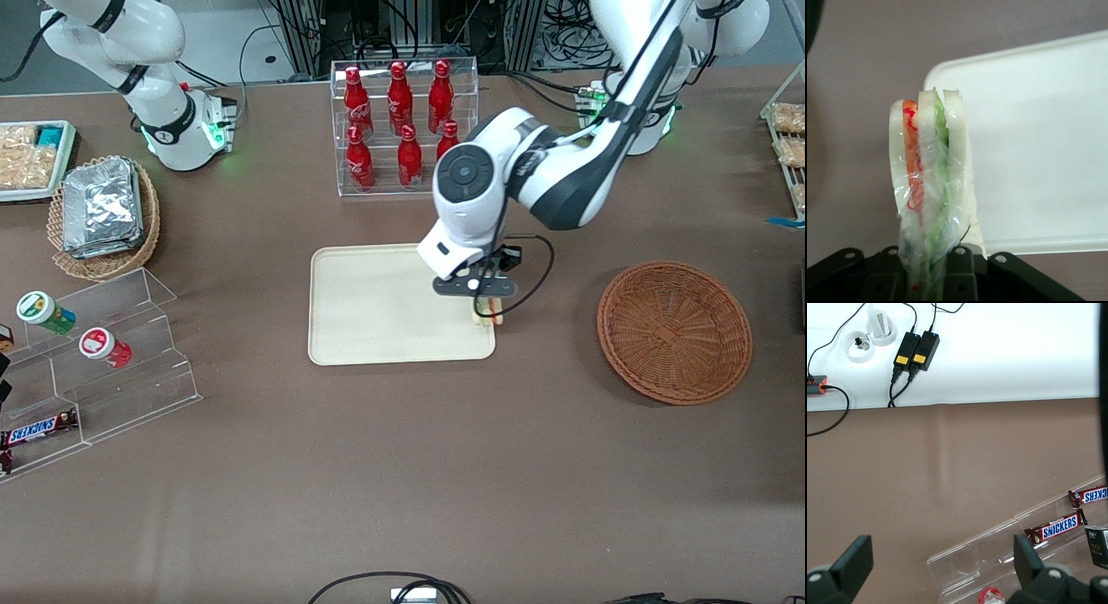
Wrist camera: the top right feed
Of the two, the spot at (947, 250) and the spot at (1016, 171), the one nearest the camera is the spot at (947, 250).
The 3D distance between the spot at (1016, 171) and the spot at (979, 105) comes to 97 millimeters.
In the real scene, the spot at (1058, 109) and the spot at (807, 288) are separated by 282 millimeters, point to point.
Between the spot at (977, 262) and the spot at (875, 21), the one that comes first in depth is the spot at (977, 262).
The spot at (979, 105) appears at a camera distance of 298 millimeters.
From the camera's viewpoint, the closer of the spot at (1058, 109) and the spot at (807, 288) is the spot at (807, 288).
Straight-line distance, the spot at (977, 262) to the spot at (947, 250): 16 millimeters.
